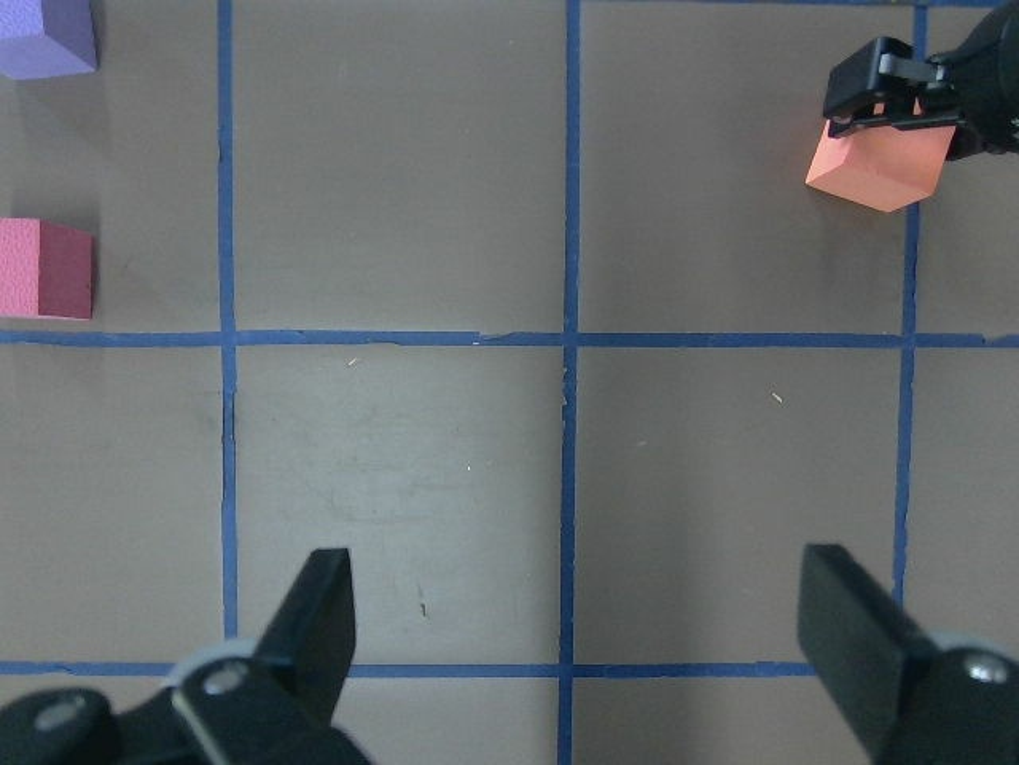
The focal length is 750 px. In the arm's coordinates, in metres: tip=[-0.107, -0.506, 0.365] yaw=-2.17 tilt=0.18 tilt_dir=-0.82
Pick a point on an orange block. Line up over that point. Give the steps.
Orange block: at (882, 168)
Spot straight below the gripper: (532, 417)
Offset right in the picture ≈ 0.219 m
Offset up in the picture ≈ 0.157 m
Picture right, in the arm's axes = (cos(yaw), sin(yaw)) = (cos(-2.17), sin(-2.17)) = (-0.564, -0.826)
Picture up, in the arm's axes = (-sin(yaw), cos(yaw)) = (0.826, -0.564)
Move = offset right × picture right + offset up × picture up = 0.219 × (-0.564, -0.826) + 0.157 × (0.826, -0.564) = (0.006, -0.269) m
Goal = tip + move = (-0.107, -0.506) + (0.006, -0.269) = (-0.101, -0.775) m
Distance to move = √(0.006² + (-0.269)²) = 0.269 m
Lined up already (within 0.02 m)? 0.269 ≥ 0.02, so no
